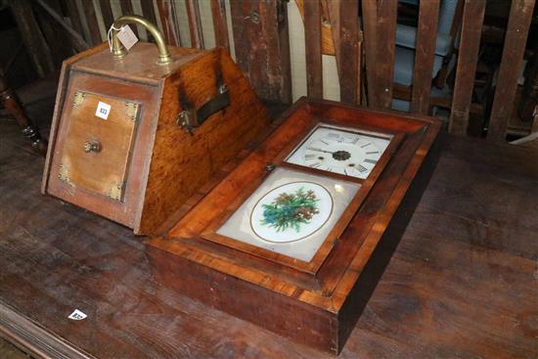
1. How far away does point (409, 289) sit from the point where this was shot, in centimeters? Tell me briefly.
Point (409, 289) has a depth from the camera of 131.5 cm.
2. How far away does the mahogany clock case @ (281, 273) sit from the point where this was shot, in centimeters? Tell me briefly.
The mahogany clock case @ (281, 273) has a depth from the camera of 122.3 cm.
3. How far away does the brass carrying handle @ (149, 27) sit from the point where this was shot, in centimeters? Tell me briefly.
The brass carrying handle @ (149, 27) has a depth from the camera of 144.2 cm.
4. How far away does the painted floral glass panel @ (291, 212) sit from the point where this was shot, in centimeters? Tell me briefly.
The painted floral glass panel @ (291, 212) has a depth from the camera of 136.1 cm.
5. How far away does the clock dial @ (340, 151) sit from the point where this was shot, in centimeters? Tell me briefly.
The clock dial @ (340, 151) has a depth from the camera of 151.8 cm.
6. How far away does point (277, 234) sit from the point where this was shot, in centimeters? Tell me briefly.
Point (277, 234) has a depth from the camera of 131.3 cm.
